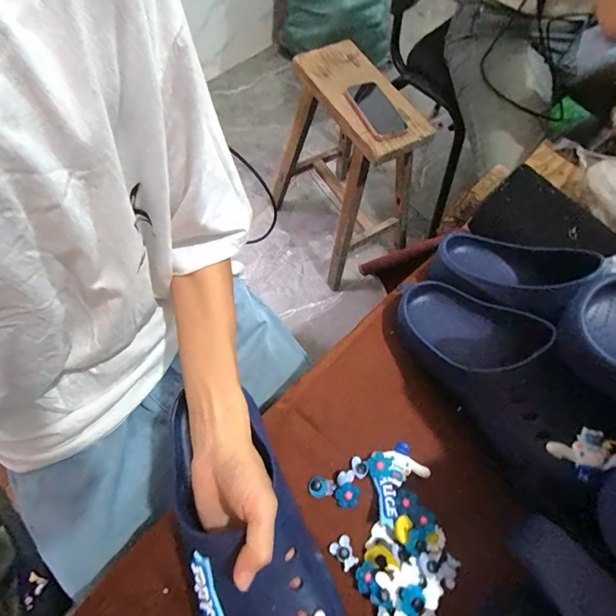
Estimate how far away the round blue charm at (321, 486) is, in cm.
37.0
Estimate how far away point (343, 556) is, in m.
0.347
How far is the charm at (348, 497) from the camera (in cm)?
36.9
